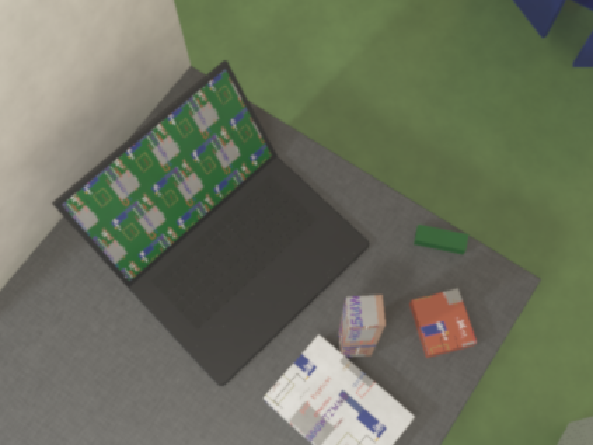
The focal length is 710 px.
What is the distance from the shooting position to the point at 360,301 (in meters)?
0.91

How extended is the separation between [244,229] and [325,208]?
13.8 centimetres

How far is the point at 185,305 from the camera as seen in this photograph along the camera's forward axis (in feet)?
3.69

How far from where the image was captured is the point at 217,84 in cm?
108.4

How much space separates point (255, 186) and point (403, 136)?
0.88m

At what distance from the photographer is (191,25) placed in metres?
2.12

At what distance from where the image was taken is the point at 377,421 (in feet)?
3.41

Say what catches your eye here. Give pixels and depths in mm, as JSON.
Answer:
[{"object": "block", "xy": [440, 239], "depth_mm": 1150}, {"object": "box", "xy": [360, 324], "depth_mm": 901}, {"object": "laptop", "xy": [212, 226], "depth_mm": 1172}, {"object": "book", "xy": [338, 409], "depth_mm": 1047}]

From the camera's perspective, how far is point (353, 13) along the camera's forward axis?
212.8 centimetres

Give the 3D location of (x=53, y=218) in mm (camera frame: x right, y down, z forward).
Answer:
(-409, -7, 1198)

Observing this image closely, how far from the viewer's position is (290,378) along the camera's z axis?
106.3cm

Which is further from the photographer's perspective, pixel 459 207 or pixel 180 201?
pixel 459 207

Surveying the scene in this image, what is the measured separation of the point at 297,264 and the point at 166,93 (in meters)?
0.41

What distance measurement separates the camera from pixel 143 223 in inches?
43.44

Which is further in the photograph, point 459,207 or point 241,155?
point 459,207

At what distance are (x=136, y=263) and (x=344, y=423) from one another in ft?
1.33

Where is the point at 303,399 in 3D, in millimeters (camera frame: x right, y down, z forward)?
(10, 262, 1052)
